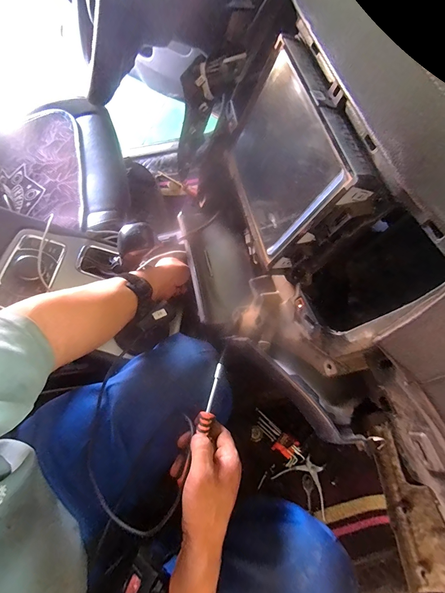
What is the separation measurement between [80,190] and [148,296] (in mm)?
370

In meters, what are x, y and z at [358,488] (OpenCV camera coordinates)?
(0.343, 0.484, 0.754)

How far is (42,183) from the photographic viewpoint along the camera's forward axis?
0.699 meters

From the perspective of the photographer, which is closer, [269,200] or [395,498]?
[269,200]

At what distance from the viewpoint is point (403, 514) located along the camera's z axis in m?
0.636

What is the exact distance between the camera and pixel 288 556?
0.334m

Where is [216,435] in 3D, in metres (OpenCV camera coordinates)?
(-0.007, 0.183, 0.392)

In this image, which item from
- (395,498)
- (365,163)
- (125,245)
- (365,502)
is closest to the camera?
(365,163)

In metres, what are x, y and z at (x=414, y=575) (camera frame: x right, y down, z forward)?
(0.402, 0.584, 0.627)

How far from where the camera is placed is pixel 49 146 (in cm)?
72.4

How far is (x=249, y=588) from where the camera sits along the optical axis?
32.8 cm

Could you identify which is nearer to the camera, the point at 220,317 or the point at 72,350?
the point at 72,350

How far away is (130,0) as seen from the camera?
1.127 ft

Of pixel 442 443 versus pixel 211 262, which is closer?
pixel 442 443

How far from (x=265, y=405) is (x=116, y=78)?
0.761m

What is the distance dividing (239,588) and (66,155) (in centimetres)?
84.9

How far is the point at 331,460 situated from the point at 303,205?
0.740m

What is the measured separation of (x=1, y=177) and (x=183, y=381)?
0.708 m

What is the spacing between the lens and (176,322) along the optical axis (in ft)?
1.816

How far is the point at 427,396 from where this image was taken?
0.242 meters

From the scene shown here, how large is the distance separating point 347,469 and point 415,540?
17.5 centimetres

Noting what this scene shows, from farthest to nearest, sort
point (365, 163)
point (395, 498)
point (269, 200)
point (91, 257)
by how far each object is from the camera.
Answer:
point (395, 498) > point (91, 257) > point (269, 200) > point (365, 163)

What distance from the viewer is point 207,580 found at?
298 mm
